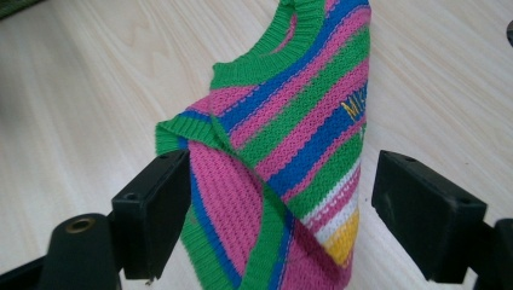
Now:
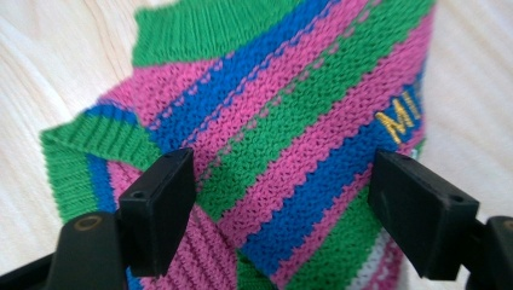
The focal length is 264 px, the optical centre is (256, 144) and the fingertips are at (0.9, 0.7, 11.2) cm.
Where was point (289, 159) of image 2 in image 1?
[295, 135]
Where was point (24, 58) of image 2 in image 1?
[144, 88]
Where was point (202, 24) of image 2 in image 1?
[249, 69]
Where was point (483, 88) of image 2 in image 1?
[403, 102]
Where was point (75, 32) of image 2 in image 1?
[173, 74]
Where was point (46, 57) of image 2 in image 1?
[156, 87]
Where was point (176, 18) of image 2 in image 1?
[235, 66]
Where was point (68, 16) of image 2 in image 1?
[170, 66]
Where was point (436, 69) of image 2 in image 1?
[373, 88]
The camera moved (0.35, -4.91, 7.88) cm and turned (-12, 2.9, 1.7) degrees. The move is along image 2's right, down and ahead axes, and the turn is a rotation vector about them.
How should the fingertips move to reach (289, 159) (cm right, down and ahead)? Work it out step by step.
Same point in image 1: (295, 135)
Lens distortion: small
With the camera's turn undone = (295, 135) rotated by (12, -2.9, -1.7) degrees = (281, 78)
Disparity in y = 78 - 159 = -81 px
Pixels from centre = 78 - 144 = -66 px
Depth = (focal length · move down - pixels from centre · move ahead) / disparity = (264 · (-4.91) - (-66) · 7.88) / (-81) = (-1296.24 - (-520.08)) / (-81) = -776.16 / (-81) = 9.6 cm
Right of the camera = (x - centre x) · depth / focal length = (289 - 256) · 9.6 / 264 = 1.2 cm
Down from the camera = (y - centre y) · depth / focal length = (159 - 144) · 9.6 / 264 = 0.5 cm
From the fingertips = (right, down, depth) - fingertips = (1.2, 0.5, 9.6) - (0.9, 0.7, 11.2) = (0.3, -0.2, -1.6) cm
Is that point where the fingertips would close? yes
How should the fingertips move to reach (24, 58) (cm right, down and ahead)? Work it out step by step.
Same point in image 1: (144, 88)
Lens distortion: small
With the camera's turn undone = (144, 88) rotated by (12, -2.9, -1.7) degrees = (117, 28)
Disparity in x = 117 - 24 = 93 px
Pixels from centre = 117 - 256 = -139 px
Depth = (focal length · move right - pixels from centre · move ahead) / disparity = (264 · 0.35 - (-139) · 7.88) / 93 = (92.4 - (-1095.32)) / 93 = 1187.72 / 93 = 12.8 cm
Right of the camera = (x - centre x) · depth / focal length = (24 - 256) · 12.8 / 264 = -11.2 cm
Down from the camera = (y - centre y) · depth / focal length = (58 - 144) · 12.8 / 264 = -4.2 cm
From the fingertips = (right, down, depth) - fingertips = (-11.2, -4.2, 12.8) - (0.9, 0.7, 11.2) = (-12.1, -4.9, 1.6) cm
Is that point where the fingertips would close? no
